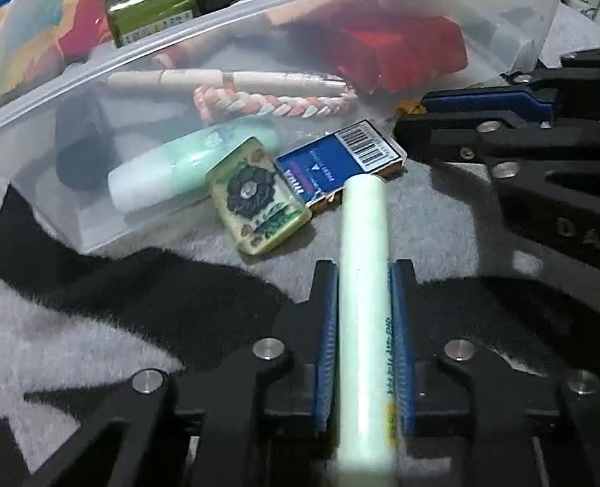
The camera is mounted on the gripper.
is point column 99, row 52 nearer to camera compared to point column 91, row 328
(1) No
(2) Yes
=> 1
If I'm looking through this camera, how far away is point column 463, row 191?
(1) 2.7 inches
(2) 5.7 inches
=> 2
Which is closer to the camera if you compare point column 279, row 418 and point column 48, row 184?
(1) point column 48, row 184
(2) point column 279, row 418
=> 2
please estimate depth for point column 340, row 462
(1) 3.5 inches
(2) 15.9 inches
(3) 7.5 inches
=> 1
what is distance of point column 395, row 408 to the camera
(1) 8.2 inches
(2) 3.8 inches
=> 2
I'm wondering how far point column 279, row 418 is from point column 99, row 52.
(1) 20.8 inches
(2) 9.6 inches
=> 2
